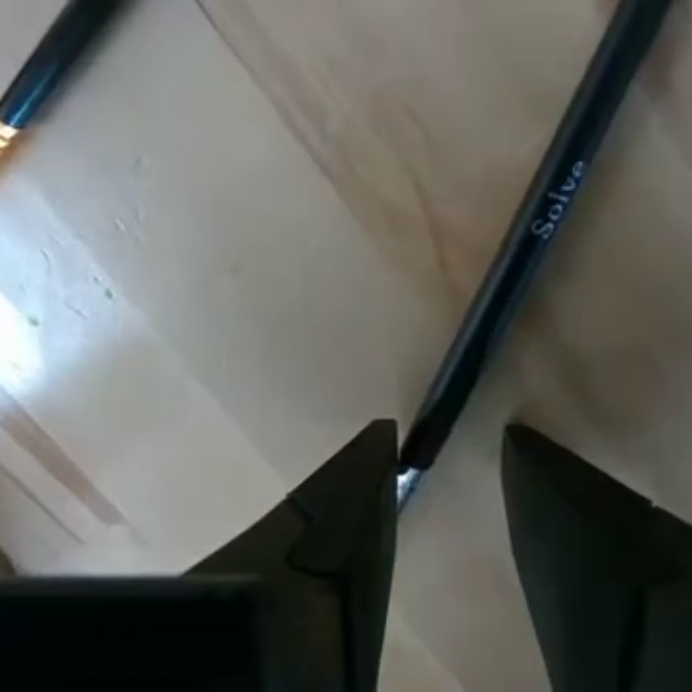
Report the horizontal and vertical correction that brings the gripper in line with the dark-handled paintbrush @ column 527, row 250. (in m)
Adjust 0.008 metres to the right and 0.038 metres up.
